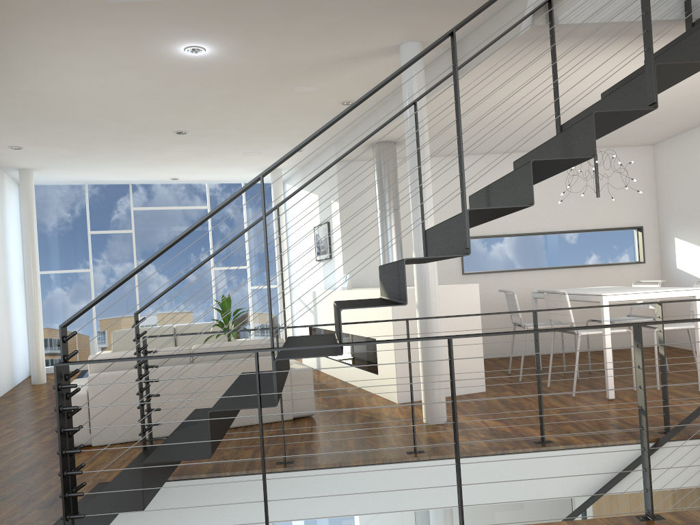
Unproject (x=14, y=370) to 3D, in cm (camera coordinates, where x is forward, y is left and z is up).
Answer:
(673, 372, -103)

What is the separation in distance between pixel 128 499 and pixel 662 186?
20.4 feet

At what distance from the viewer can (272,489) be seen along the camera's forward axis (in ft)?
10.1

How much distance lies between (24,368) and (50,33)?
5.11 metres

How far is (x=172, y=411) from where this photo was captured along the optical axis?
390 cm

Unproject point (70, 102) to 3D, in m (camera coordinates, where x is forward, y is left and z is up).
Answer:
(4.58, 2.11, 1.32)

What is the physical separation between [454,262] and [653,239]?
2216 millimetres

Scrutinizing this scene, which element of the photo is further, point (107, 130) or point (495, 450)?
point (107, 130)

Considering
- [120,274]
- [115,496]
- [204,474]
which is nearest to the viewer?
[115,496]

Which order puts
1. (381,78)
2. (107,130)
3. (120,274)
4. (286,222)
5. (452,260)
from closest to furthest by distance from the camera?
(381,78), (107,130), (452,260), (120,274), (286,222)

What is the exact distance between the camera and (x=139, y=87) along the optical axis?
432 centimetres

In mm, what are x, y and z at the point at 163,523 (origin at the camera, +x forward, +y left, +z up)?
(3047, 940, -1235)

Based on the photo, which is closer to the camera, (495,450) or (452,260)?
(495,450)

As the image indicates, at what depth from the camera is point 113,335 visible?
6.39 meters

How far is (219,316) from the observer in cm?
845

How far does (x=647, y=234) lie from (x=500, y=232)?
5.37 ft

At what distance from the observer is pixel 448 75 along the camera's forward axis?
3090 mm

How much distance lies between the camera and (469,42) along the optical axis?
3.78 m

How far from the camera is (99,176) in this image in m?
7.42

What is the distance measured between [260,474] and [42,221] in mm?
6067

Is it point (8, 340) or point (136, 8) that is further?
point (8, 340)

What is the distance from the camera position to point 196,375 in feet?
13.0

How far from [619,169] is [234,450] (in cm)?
526
